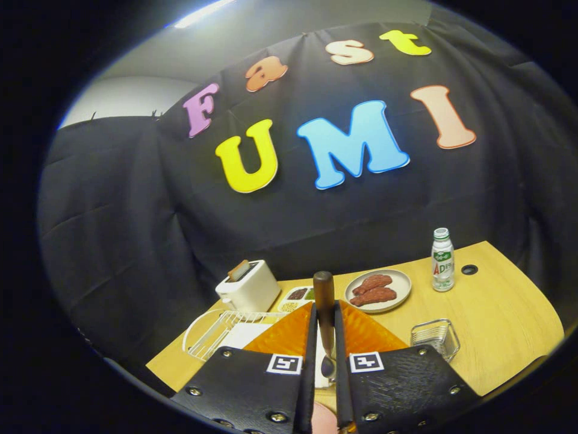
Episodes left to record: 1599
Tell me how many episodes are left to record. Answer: There are 1599 episodes left to record.
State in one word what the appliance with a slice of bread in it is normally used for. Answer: Toasting
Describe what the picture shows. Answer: A gripper reaches over a wooden table holding a toaster, a plate of food, a bottle and a wire basket, with colorful letters on a black curtain behind.
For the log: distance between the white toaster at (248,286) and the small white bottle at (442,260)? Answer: Approximately 56.3 cm
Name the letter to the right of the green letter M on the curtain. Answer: The M is blue; the letter is I.
